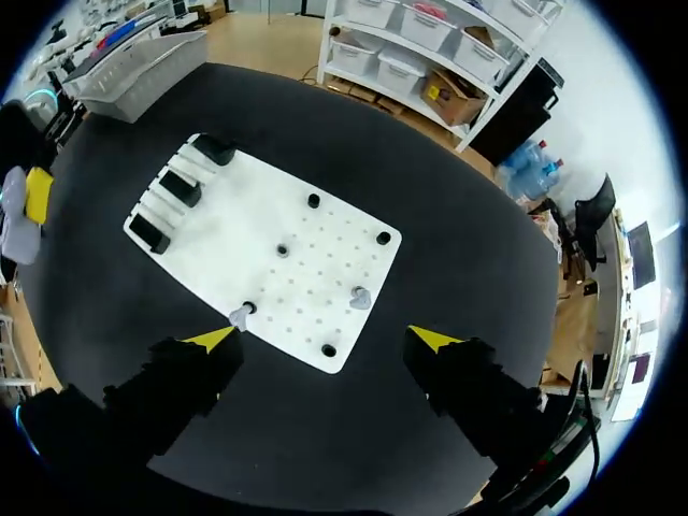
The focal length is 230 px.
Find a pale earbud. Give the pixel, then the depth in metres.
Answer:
(359, 298), 0.177 metres

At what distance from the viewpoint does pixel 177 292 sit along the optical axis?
0.192 metres

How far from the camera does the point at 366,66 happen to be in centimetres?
113.3

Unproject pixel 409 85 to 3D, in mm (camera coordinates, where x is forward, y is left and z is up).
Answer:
(1116, -503, 1065)

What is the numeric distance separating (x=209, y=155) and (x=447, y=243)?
0.292 meters

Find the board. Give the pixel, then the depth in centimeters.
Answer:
[258,230], 21.6 centimeters

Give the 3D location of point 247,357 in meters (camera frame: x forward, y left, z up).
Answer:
(0.187, 0.078, -0.100)

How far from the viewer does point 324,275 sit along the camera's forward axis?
0.698 feet

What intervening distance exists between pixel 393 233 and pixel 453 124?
1.448 m

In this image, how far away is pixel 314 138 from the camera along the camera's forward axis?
264 mm

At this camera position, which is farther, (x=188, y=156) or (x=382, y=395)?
(x=188, y=156)

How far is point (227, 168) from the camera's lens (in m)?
0.230

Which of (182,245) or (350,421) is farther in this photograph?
(182,245)

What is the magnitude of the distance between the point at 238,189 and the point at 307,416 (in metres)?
0.244

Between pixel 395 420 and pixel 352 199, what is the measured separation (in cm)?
24.8

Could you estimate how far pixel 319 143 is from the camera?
10.31 inches

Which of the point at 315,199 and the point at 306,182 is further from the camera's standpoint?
the point at 306,182

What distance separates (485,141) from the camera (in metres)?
1.269

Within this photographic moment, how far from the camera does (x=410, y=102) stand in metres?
1.213
